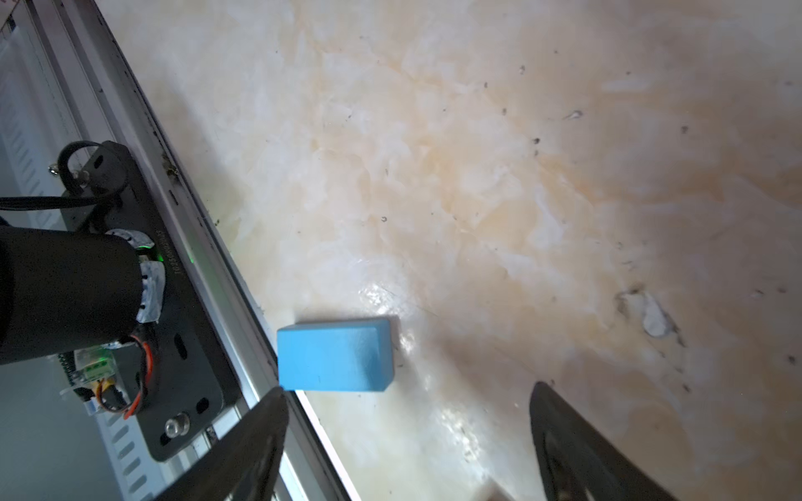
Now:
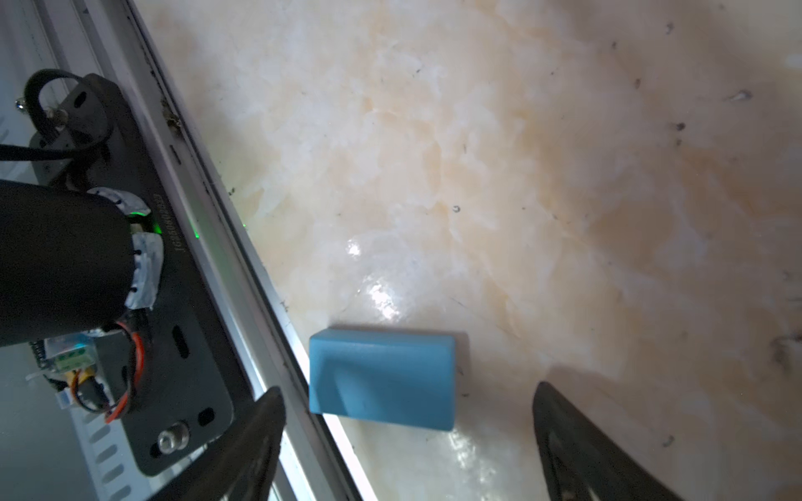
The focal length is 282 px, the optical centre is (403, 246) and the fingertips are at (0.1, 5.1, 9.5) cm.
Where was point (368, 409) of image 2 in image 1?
[324, 382]
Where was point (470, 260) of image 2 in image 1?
[396, 258]
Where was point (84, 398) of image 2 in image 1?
[107, 404]
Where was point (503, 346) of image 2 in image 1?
[425, 323]
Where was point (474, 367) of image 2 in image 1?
[405, 342]
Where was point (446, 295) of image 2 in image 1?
[381, 287]
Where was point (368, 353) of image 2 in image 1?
[320, 337]
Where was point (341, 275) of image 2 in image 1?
[302, 280]
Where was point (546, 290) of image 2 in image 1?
[453, 275]
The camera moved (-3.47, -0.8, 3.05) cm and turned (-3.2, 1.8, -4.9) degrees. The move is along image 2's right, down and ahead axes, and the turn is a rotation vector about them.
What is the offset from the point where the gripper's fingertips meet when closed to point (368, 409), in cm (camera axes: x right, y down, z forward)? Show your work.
Same point in image 1: (324, 382)
Lens distortion: small
Corrected for the turn = (324, 382) rotated by (3.2, -1.8, 4.9) degrees = (306, 357)
Parallax in x = 306 − 368 = -62 px
Pixels from centre = 306 − 403 = -97 px
Depth = (focal length × move right − pixels from centre × move ahead) ÷ parallax = (282 × (-3.47) − (-97) × 3.05) ÷ (-62) = (-978.54 − (-295.85)) ÷ (-62) = -682.69 ÷ (-62) = 11.0 cm
Right of the camera ≈ -1.4 cm
Down from the camera ≈ 6.0 cm
From the fingertips = (right, down, depth) − fingertips = (-1.4, 6.0, 11.0) − (0.1, 5.1, 9.5) = (-1.5, 0.9, 1.5) cm
Between the fingers? maybe
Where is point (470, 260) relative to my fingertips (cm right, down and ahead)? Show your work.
Same point in image 1: (396, 258)
Lens distortion: small
Corrected for the turn = (396, 258) rotated by (3.2, -1.8, 4.9) degrees = (387, 241)
Parallax in x = 387 − 470 = -83 px
Pixels from centre = 387 − 403 = -16 px
Depth = (focal length × move right − pixels from centre × move ahead) ÷ parallax = (282 × (-3.47) − (-16) × 3.05) ÷ (-83) = (-978.54 − (-48.8)) ÷ (-83) = -929.74 ÷ (-83) = 11.2 cm
Right of the camera = (x − centre x) × depth ÷ focal length = (470 − 403) × 11.2 ÷ 282 = 2.7 cm
Down from the camera = (y − centre y) × depth ÷ focal length = (260 − 246) × 11.2 ÷ 282 = 0.6 cm
From the fingertips = (right, down, depth) − fingertips = (2.7, 0.6, 11.2) − (0.1, 5.1, 9.5) = (2.6, -4.5, 1.7) cm
Between the fingers? no
